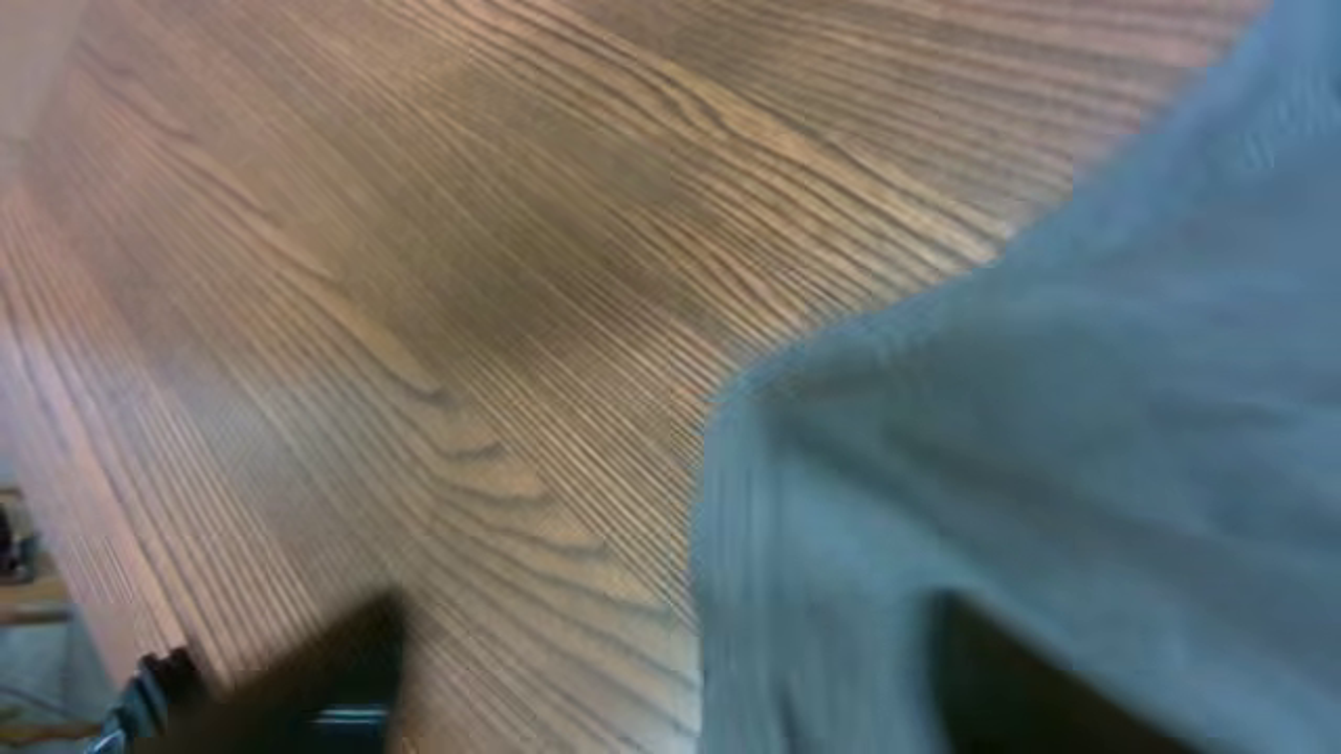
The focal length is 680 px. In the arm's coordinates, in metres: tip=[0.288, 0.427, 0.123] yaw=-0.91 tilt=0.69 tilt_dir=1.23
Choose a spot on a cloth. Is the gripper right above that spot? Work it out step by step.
Cloth: pixel (1040, 442)
Spot straight below the gripper: (838, 538)
Error right in the image ≈ 0.058 m
Error up in the image ≈ 0.029 m
Image right, in the arm's axes = (cos(yaw), sin(yaw)) = (cos(-0.91), sin(-0.91)) = (0.614, -0.790)
Image up, in the arm's axes = (-sin(yaw), cos(yaw)) = (0.790, 0.614)
Move = error right × image right + error up × image up = 0.058 × (0.614, -0.790) + 0.029 × (0.790, 0.614) = (0.059, -0.028) m
Goal = tip + move = (0.288, 0.427) + (0.059, -0.028) = (0.347, 0.399) m
Distance to move = √(0.059² + (-0.028)²) = 0.065 m
Lined up (within 0.02 m)? 0.065 ≥ 0.02, so no
